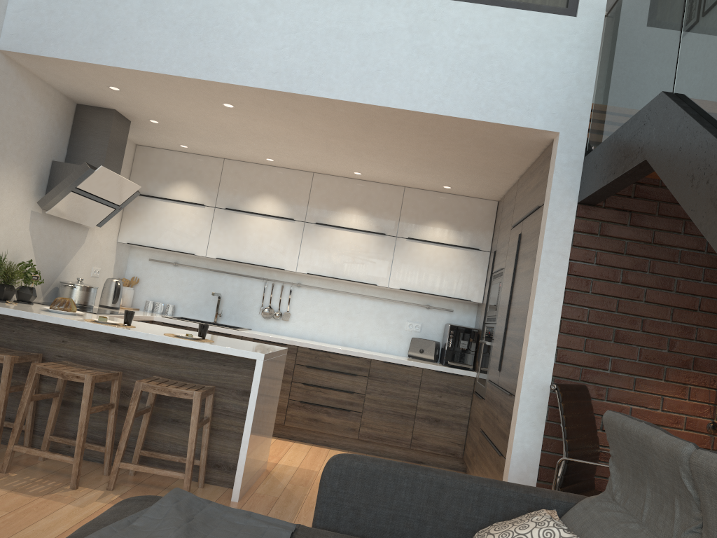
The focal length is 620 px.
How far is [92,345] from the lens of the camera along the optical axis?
388cm

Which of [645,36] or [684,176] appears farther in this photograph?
[645,36]

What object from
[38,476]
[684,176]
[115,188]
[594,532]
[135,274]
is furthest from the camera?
[135,274]

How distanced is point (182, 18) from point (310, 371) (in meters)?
2.96

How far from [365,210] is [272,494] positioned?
110 inches

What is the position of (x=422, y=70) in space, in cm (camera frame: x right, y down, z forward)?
(38, -118, 368)

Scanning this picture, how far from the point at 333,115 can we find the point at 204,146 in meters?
1.93

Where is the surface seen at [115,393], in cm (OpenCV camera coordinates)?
(-141, 72, 362)

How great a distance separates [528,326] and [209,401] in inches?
75.6

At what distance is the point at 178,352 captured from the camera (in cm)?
384

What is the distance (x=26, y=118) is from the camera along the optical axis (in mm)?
4217

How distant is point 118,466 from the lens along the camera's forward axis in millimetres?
3373

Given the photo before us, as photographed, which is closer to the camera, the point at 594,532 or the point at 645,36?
the point at 594,532

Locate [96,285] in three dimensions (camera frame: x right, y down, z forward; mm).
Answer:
(-2358, 148, 5583)

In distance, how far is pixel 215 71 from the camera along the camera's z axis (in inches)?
147

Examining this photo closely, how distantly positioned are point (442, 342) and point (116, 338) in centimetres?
301

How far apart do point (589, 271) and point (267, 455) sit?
2.44m

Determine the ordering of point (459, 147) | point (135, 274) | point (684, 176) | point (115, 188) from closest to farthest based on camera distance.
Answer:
point (684, 176), point (459, 147), point (115, 188), point (135, 274)

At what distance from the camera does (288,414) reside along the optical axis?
5353mm

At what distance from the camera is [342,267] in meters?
5.70

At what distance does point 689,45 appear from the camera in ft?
8.04

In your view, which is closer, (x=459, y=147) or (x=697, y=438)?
(x=697, y=438)

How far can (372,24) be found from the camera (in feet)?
12.2
